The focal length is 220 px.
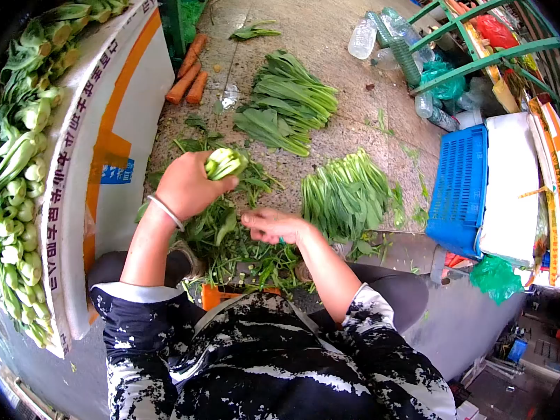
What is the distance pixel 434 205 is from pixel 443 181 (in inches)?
4.74

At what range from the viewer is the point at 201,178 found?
0.243m

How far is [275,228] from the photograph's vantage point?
39.7 centimetres

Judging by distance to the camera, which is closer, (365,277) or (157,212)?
(157,212)

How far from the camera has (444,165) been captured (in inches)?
29.79

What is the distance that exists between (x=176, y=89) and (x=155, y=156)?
7.71 inches

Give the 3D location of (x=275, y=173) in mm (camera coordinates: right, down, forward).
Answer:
(-13, -102, 603)

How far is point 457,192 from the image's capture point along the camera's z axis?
65.4 centimetres

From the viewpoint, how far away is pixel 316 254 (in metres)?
0.383

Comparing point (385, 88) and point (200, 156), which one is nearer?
point (200, 156)

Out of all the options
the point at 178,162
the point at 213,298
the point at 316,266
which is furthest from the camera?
the point at 213,298

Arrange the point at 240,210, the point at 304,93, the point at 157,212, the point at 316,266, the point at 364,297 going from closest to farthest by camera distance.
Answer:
1. the point at 157,212
2. the point at 364,297
3. the point at 316,266
4. the point at 304,93
5. the point at 240,210

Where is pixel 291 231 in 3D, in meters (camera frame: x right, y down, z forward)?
(0.021, 0.039, 0.396)

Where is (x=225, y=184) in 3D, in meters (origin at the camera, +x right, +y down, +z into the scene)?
(-0.071, -0.034, 0.276)

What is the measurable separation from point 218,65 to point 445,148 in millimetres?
1006

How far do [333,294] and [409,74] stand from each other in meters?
0.912

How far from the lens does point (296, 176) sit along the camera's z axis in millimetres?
621

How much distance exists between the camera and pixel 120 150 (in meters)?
0.314

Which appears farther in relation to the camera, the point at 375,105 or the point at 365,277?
the point at 375,105

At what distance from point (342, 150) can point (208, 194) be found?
53.5 cm

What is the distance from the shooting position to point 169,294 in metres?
0.226

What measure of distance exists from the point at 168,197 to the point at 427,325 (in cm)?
177.2

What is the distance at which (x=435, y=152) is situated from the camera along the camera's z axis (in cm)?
81.1
